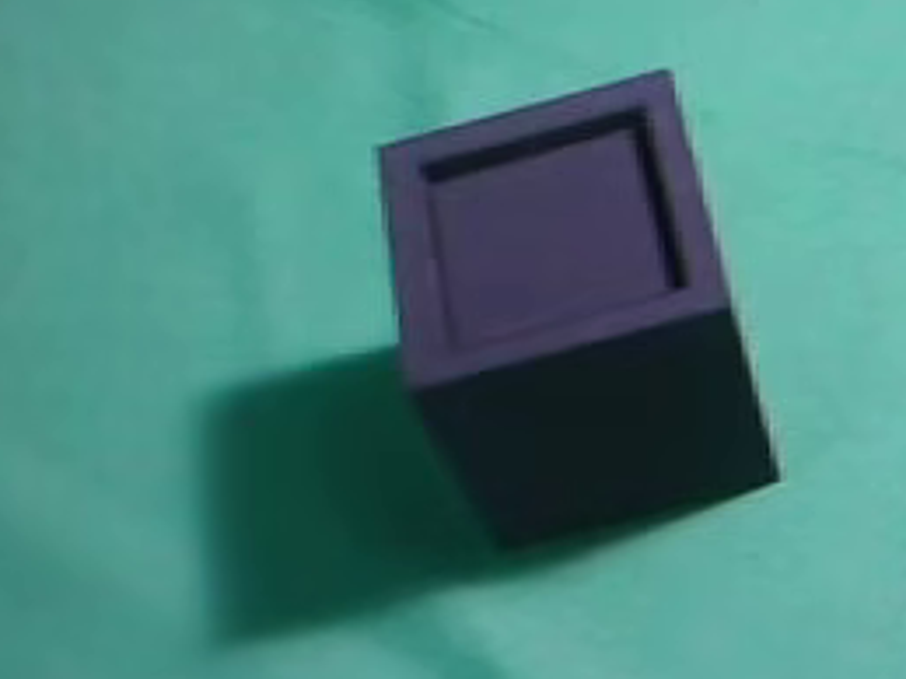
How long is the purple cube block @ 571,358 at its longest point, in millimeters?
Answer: Best guess, 114 mm.
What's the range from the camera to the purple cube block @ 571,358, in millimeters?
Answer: About 405 mm from the camera.
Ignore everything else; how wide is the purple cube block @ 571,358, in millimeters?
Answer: That'd be about 78 mm.
